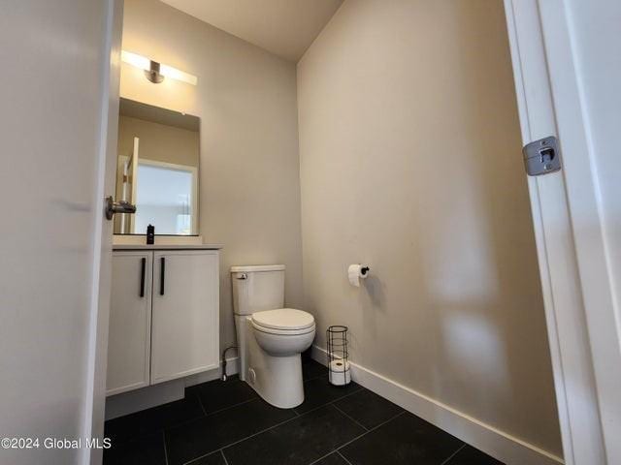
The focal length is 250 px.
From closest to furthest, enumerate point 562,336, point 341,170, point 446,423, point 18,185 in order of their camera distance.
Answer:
point 18,185 → point 562,336 → point 446,423 → point 341,170

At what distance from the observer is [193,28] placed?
1937 mm

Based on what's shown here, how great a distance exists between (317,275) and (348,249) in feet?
1.44

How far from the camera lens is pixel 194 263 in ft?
4.80

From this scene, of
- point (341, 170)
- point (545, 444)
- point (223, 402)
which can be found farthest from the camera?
point (341, 170)

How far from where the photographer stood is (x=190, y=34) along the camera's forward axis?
192 centimetres

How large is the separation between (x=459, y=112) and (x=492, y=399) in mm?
1236

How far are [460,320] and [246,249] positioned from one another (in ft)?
4.86

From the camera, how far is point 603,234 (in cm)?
38

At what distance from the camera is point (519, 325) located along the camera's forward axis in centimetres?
95

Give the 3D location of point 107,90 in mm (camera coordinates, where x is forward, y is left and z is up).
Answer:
(668, 539, 377)

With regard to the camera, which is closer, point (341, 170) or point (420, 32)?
point (420, 32)

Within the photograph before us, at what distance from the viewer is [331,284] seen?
191 cm

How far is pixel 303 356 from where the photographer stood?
2062mm

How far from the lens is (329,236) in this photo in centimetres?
195

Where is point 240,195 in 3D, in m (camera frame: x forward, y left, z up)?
(2.03, 0.57, 0.30)

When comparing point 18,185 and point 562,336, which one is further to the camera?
point 562,336

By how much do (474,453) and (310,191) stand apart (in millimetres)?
1843

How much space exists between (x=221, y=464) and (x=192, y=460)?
0.43 feet

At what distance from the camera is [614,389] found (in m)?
0.37

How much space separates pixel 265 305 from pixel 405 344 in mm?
955

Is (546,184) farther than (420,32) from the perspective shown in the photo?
No

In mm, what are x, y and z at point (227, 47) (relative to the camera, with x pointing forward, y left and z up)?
(2078, 684, 1524)
